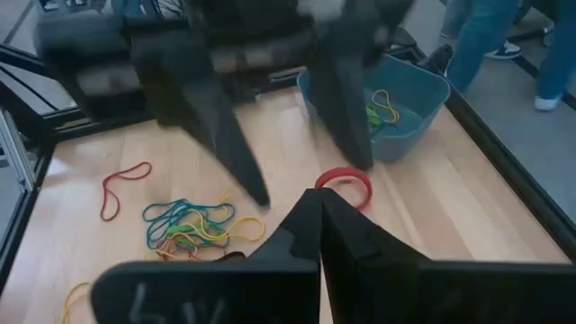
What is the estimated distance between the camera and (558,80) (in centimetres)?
132.3

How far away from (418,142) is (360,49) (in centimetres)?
35.5

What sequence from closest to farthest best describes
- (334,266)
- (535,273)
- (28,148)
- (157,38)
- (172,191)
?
(535,273) → (334,266) → (157,38) → (172,191) → (28,148)

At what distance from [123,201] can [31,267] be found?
145 mm

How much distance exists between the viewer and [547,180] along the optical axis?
3.873 feet

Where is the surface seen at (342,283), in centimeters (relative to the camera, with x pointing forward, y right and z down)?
(7.2, 1.4, 3.0)

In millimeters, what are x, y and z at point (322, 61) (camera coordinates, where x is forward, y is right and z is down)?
(161, 19, -54)

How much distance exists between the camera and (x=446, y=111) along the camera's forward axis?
1.605 ft

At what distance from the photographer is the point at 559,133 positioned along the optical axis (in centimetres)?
130.7

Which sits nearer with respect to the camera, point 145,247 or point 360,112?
point 360,112

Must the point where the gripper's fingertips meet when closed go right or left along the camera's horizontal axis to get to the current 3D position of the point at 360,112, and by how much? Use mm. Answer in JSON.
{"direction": "right", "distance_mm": 25}

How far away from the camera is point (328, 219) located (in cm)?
8.4

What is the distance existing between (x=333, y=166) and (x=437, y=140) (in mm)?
169

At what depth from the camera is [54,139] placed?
55.4 centimetres

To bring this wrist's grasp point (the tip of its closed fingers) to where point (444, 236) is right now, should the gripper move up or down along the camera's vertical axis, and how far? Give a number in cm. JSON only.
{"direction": "down", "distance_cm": 7.7}

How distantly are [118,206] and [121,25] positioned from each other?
0.405 metres

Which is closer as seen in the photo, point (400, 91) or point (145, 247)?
point (145, 247)

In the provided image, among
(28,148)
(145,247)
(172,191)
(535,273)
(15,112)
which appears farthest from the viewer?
(28,148)

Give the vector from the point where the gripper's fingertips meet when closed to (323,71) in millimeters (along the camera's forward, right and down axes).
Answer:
(52, 9, -68)

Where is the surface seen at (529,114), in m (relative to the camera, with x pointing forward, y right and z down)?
(1.387, 1.160, -0.220)

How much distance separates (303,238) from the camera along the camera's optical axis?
0.070 metres

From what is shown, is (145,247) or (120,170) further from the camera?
(120,170)

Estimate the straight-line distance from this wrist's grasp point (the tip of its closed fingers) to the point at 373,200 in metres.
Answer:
0.324

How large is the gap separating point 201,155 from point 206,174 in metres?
0.042

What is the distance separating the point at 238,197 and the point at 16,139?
39.8cm

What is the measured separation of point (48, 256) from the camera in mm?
417

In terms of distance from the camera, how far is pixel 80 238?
0.430 metres
